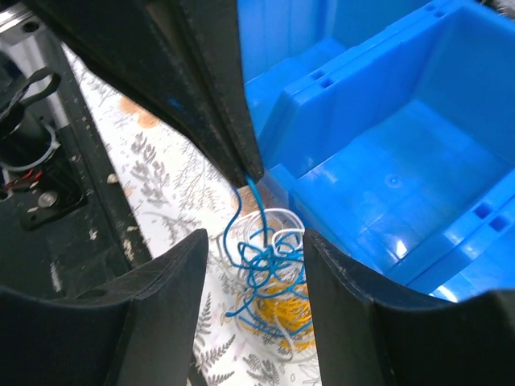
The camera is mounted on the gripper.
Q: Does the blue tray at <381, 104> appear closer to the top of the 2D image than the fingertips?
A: Yes.
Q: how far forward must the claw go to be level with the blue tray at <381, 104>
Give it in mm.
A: That'd be 205 millimetres.
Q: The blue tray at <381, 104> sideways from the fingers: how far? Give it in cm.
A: Looks like 13.1 centimetres right.
